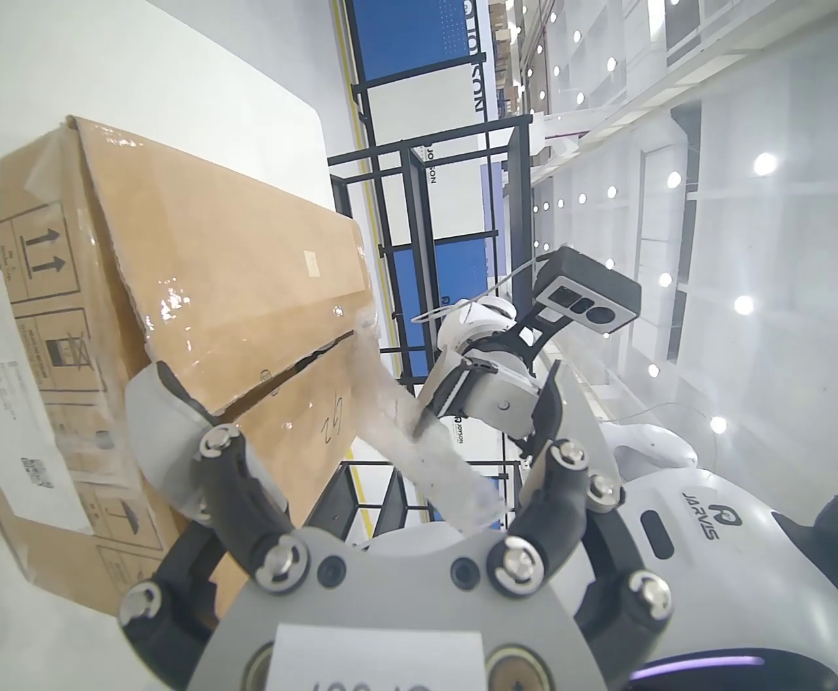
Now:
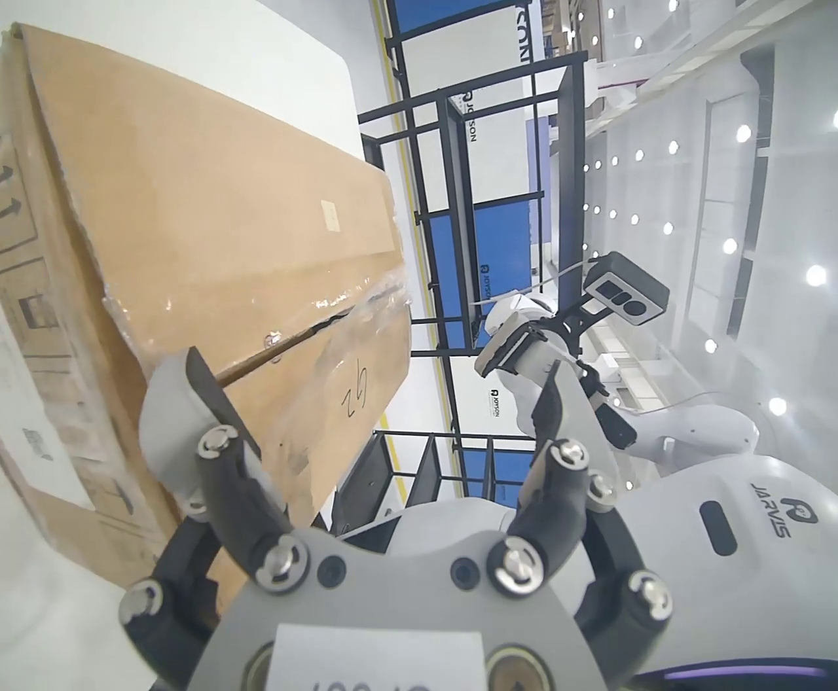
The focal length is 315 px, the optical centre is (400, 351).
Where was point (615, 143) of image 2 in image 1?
[560, 187]
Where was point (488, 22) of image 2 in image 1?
[446, 76]
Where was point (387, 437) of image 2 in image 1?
[352, 468]
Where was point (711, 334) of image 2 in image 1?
[653, 360]
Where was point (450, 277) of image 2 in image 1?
[413, 308]
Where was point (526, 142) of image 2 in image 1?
[480, 185]
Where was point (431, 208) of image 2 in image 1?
[394, 242]
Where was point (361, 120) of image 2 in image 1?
[330, 163]
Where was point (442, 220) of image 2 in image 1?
[404, 253]
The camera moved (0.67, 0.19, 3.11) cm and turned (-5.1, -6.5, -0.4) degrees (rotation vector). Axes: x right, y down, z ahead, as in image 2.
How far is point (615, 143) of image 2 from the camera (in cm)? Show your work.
Match in image 1: (560, 187)
Lens distortion: too large to triangulate
Depth by eye ≈ 446.6 cm
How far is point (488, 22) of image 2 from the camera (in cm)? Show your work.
Match in image 1: (446, 76)
Lens distortion: too large to triangulate
Depth by eye ≈ 222.9 cm
